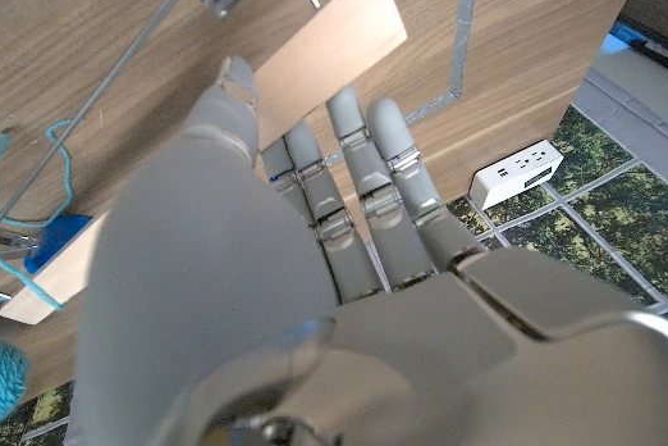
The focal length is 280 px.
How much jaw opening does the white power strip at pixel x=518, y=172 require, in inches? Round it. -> 3 in
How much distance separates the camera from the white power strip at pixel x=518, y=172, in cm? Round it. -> 51 cm
